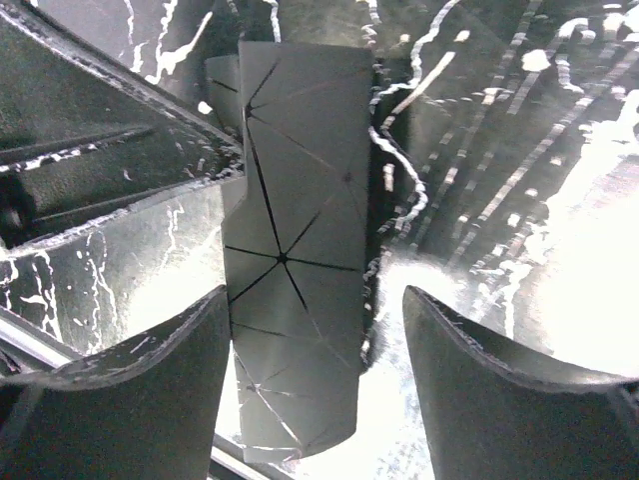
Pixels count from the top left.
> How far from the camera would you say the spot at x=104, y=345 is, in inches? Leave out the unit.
10.3
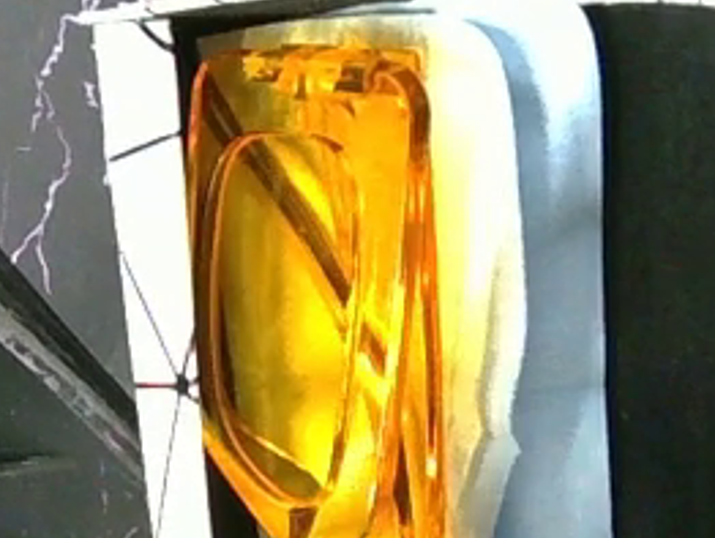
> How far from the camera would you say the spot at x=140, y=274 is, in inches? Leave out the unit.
5.5
